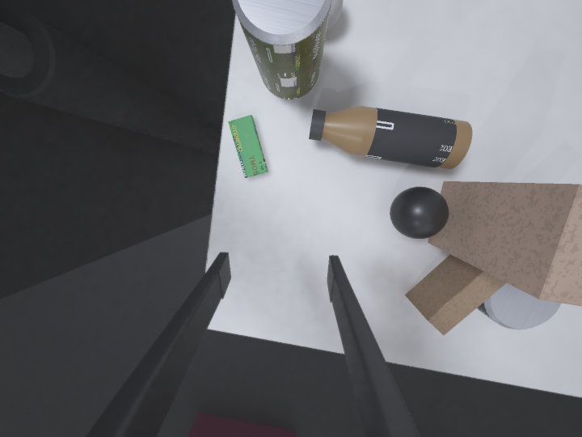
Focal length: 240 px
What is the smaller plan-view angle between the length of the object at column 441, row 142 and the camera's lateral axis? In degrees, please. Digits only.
9
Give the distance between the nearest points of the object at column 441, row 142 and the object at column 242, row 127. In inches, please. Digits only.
2
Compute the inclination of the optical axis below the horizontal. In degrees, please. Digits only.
80
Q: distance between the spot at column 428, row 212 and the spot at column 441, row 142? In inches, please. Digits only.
3
